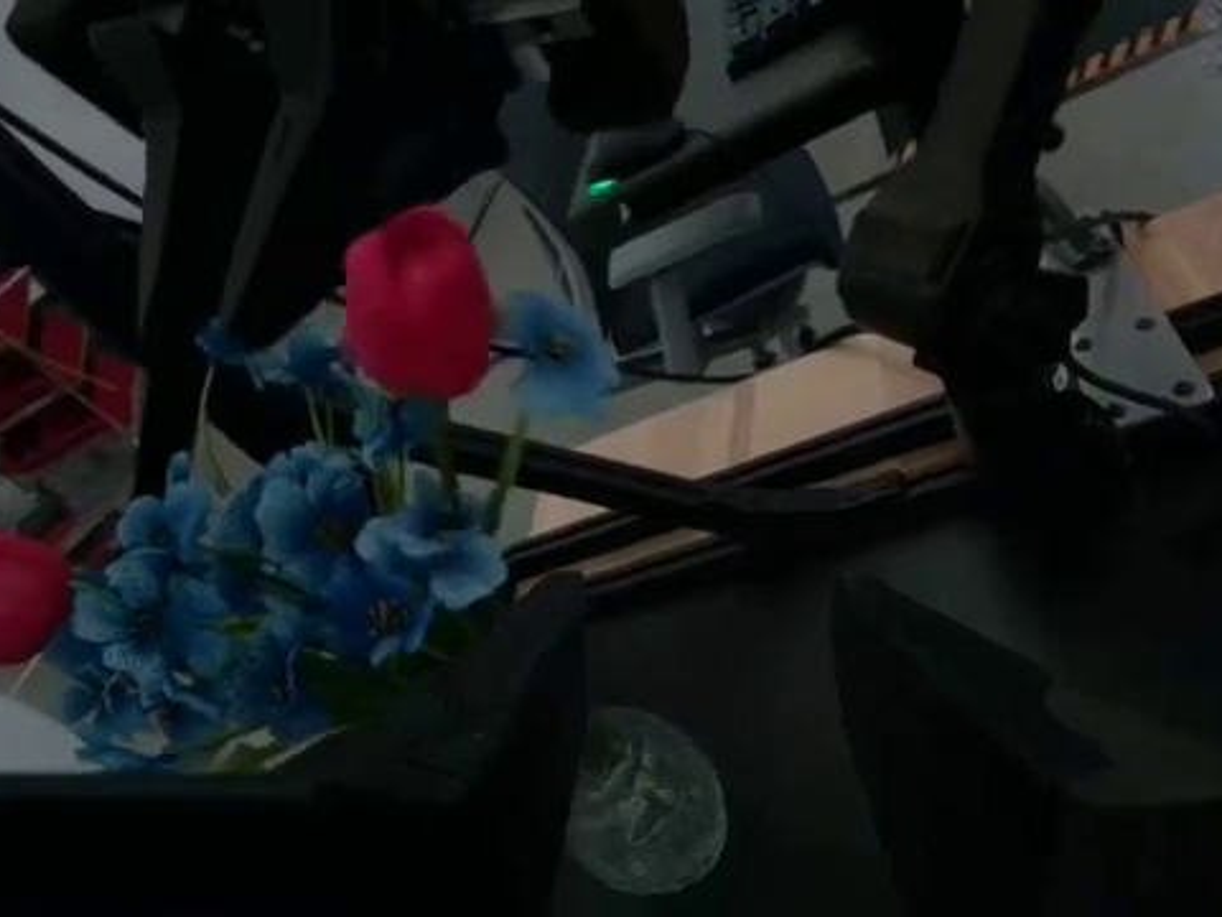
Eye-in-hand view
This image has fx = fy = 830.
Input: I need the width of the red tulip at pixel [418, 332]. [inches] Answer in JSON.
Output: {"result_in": 1.3}
